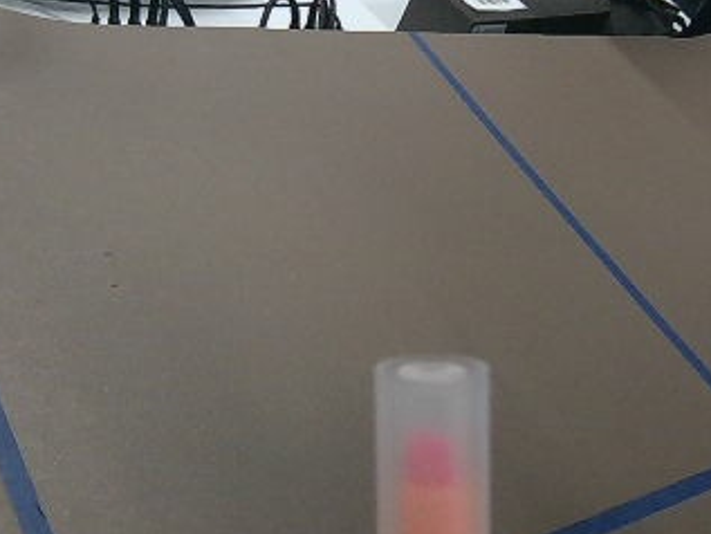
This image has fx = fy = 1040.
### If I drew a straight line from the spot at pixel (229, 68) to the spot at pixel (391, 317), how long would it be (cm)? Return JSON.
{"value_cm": 21.5}

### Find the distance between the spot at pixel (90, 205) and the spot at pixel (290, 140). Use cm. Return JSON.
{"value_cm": 14.9}

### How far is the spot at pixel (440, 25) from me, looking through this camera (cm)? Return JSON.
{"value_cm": 97.5}

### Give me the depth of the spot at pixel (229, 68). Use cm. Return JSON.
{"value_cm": 66.4}

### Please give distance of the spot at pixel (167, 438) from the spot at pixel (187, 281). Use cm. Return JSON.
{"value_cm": 9.5}

